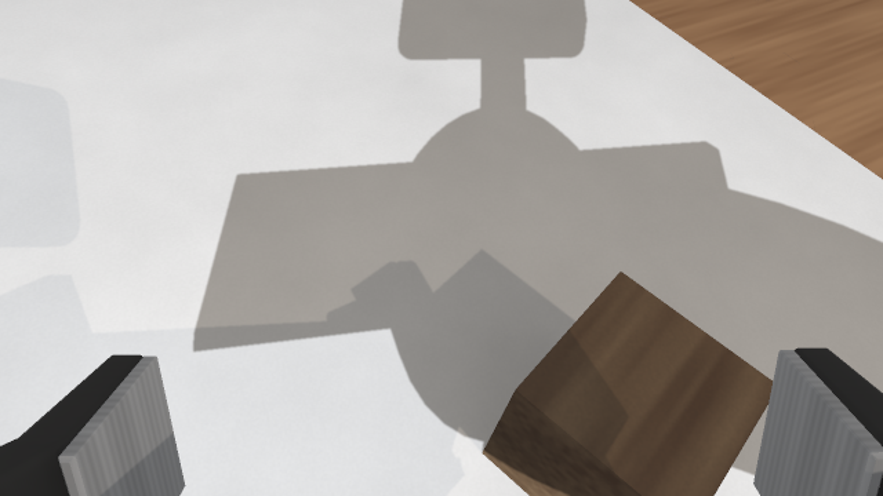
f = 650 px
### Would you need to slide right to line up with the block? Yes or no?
Yes.

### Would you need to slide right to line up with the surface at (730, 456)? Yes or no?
Yes.

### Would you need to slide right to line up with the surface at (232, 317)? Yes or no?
No.

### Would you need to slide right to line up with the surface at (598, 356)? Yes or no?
Yes.

